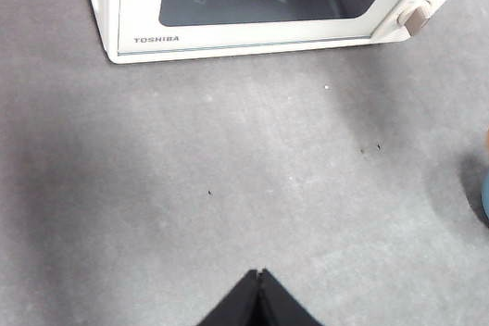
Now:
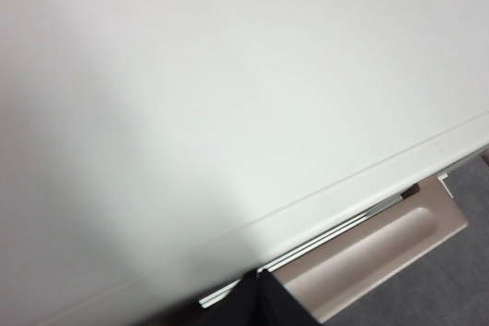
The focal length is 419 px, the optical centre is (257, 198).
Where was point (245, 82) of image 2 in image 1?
out of view
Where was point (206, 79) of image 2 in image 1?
out of view
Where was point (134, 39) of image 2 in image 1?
out of view
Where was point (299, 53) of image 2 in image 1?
out of view
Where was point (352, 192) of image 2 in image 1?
out of view
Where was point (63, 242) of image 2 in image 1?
out of view
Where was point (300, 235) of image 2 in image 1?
out of view
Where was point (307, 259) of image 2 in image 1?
out of view
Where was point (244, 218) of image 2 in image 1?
out of view
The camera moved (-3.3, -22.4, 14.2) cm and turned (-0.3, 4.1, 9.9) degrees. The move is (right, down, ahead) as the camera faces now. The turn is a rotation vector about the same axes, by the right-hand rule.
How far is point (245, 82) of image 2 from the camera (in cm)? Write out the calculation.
Match in image 1: out of view, so can't triangulate
Depth by eye ~ 14.5 cm
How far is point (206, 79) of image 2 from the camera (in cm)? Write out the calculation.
Match in image 1: out of view, so can't triangulate
Depth by eye ~ 14.1 cm
